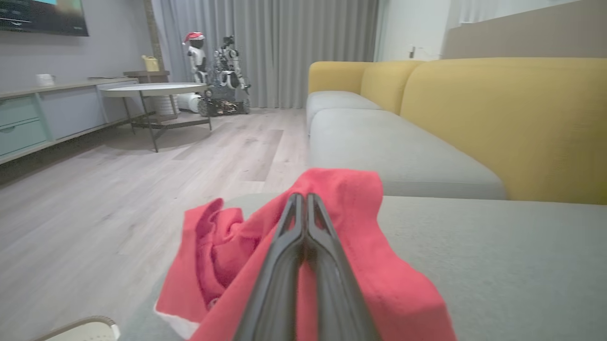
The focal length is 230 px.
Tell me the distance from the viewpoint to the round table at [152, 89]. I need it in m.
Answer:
~1.66 m
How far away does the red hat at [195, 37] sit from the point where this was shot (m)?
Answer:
~3.04 m
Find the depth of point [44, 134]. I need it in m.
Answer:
~1.44 m
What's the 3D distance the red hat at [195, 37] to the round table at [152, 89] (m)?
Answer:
~1.90 m
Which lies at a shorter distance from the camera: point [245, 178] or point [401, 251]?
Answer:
point [401, 251]
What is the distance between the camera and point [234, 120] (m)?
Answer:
~2.85 m
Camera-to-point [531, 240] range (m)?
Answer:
~0.35 m
